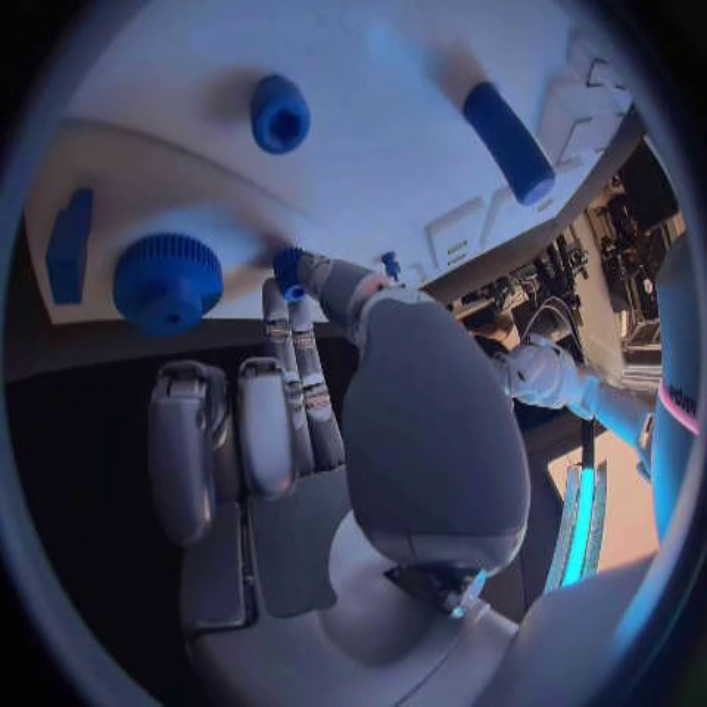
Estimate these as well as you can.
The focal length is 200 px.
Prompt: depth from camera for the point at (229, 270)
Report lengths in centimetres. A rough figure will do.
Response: 10

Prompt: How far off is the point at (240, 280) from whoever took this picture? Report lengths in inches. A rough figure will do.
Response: 5

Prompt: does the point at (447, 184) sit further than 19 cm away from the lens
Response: No.

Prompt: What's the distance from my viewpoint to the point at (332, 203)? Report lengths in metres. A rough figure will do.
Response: 0.09

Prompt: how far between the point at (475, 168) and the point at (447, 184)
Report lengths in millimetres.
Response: 21

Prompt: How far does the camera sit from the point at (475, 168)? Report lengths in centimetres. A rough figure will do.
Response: 9

